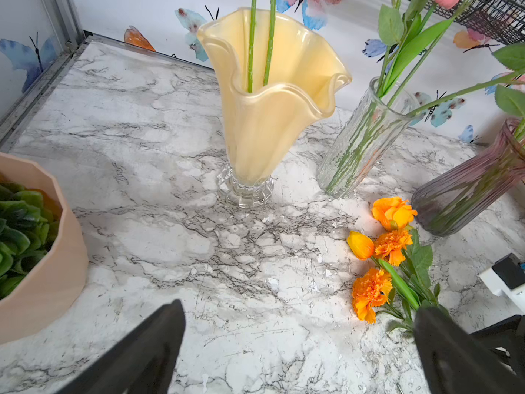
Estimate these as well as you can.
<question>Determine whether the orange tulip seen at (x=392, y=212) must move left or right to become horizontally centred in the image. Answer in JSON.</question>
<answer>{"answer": "left"}</answer>
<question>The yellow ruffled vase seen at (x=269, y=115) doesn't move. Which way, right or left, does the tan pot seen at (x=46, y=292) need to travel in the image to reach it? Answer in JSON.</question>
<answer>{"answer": "right"}</answer>
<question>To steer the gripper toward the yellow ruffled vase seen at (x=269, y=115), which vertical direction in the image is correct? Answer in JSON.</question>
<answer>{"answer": "up"}</answer>
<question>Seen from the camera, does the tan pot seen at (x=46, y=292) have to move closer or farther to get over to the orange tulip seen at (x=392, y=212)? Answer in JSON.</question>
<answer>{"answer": "farther"}</answer>
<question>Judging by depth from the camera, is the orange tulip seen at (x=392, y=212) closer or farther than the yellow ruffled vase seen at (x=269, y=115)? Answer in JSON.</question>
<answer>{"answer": "farther"}</answer>
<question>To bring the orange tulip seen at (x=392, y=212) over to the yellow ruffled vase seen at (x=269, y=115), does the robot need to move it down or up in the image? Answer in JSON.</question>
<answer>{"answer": "up"}</answer>
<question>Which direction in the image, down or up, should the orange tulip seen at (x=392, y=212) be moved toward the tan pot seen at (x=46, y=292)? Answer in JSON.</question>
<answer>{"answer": "down"}</answer>
